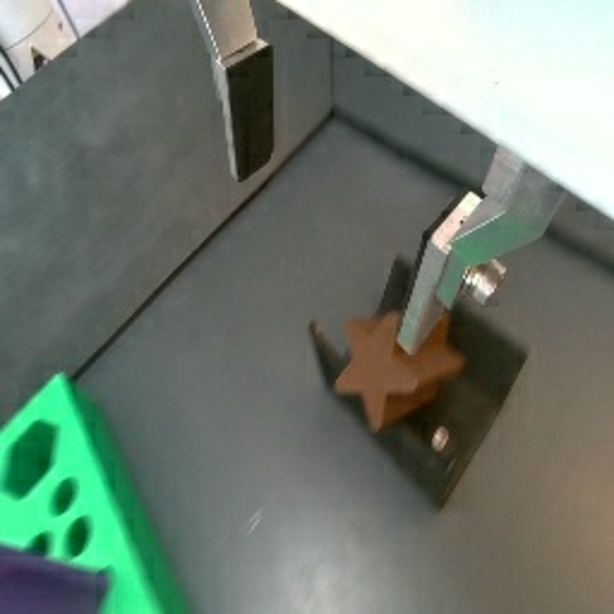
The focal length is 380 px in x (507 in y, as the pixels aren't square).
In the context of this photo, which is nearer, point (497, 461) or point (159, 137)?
point (497, 461)

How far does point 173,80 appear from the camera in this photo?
43.0cm

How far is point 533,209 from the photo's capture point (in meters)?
0.087

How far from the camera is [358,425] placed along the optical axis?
0.317 meters

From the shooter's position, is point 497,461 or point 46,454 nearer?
point 497,461

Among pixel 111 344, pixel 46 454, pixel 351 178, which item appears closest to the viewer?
pixel 46 454

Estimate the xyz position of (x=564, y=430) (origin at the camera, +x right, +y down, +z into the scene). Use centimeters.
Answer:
(19.9, 6.8, 28.0)

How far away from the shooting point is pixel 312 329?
0.283 meters

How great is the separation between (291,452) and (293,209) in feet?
0.729

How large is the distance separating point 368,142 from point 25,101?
380 mm

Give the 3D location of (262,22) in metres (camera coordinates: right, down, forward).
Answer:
(-0.046, -0.268, 0.464)

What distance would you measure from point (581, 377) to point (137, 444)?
1.267 feet

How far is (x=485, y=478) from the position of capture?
0.277 meters

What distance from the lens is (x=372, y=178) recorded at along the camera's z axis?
444 mm

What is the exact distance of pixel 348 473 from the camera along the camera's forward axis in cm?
30.2

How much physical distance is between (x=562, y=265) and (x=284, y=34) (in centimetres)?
37.3

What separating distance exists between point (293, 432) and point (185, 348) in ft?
0.461

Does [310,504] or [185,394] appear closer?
[310,504]

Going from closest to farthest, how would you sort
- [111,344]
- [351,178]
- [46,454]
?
[46,454] → [111,344] → [351,178]

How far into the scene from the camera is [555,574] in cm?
24.4

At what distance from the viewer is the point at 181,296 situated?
42.7cm

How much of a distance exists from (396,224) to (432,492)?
0.718 ft

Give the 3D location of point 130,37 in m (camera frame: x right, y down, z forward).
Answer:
(-0.188, -0.228, 0.414)
